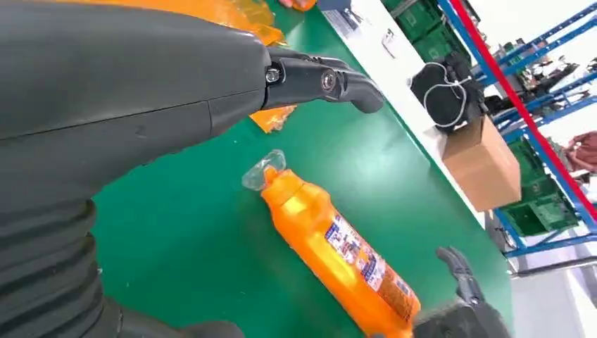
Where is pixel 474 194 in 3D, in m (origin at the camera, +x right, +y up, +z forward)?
(0.516, -0.071, 0.902)

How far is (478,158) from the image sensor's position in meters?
0.852

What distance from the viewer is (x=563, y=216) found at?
2.433 metres

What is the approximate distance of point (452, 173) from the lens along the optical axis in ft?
2.963

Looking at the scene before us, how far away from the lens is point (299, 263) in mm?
409

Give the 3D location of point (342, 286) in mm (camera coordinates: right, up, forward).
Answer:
(46, -136, 355)

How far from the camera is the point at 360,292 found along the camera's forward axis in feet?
1.158

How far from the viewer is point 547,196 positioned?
2430mm

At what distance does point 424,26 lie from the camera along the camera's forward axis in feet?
7.334

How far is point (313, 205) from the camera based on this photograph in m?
0.371

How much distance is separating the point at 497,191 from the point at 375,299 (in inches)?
28.12

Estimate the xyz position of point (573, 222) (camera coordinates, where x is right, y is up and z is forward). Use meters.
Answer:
(2.193, -0.413, 2.422)

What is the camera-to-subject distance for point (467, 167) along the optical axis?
0.875 meters
